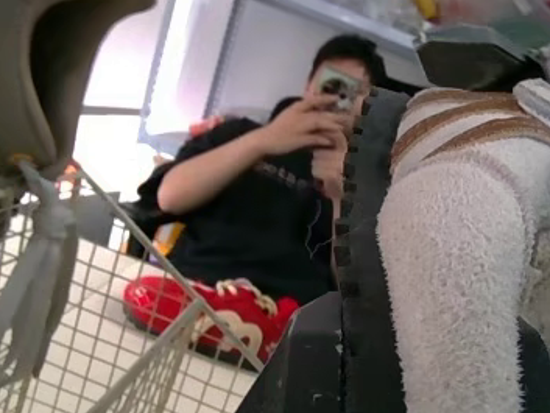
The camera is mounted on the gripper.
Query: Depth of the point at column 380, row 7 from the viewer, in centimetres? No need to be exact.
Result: 143
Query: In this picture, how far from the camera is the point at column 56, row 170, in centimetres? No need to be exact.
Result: 24
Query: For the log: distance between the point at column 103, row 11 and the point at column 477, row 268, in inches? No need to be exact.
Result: 8
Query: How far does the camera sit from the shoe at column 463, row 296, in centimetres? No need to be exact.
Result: 6
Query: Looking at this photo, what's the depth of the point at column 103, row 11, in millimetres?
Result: 239
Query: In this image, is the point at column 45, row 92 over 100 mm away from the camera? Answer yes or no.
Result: Yes.
